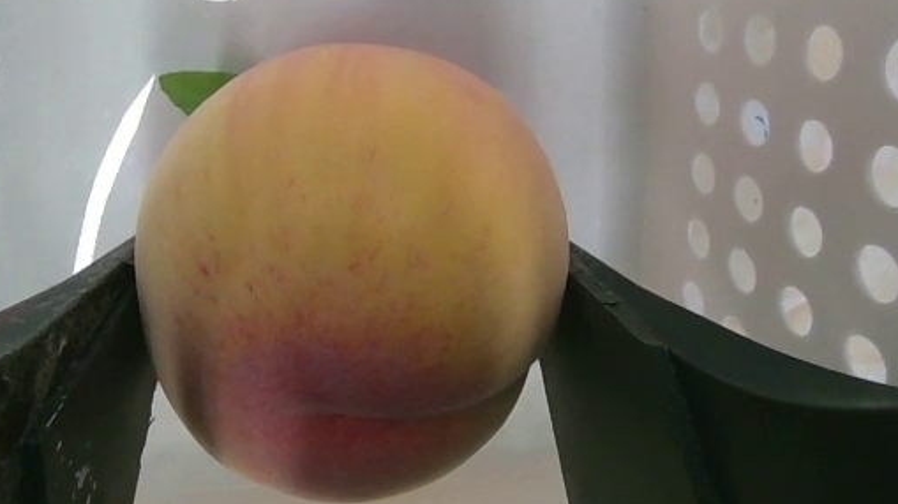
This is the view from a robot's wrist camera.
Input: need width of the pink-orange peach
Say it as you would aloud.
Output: Six centimetres.
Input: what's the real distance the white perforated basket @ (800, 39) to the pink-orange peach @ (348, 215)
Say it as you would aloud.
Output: Eight centimetres.
